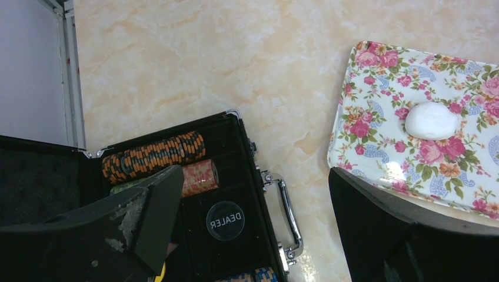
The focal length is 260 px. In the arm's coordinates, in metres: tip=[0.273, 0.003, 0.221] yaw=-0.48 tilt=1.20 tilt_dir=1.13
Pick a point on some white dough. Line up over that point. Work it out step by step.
White dough: at (432, 123)
Spot straight below the gripper: (271, 204)
Error right in the image ≈ 0.212 m
Error up in the image ≈ 0.098 m
Image right, in the arm's axes = (cos(yaw), sin(yaw)) = (cos(-0.48), sin(-0.48)) = (0.887, -0.462)
Image up, in the arm's axes = (-sin(yaw), cos(yaw)) = (0.462, 0.887)
Move = error right * image right + error up * image up = 0.212 * (0.887, -0.462) + 0.098 * (0.462, 0.887) = (0.233, -0.011) m
New position = tip + move = (0.273, 0.003) + (0.233, -0.011) = (0.506, -0.008) m
Length of the move = sqrt(0.233^2 + (-0.011)^2) = 0.233 m
Lined up before the move (within 0.02 m)? 0.233 >= 0.02, so no
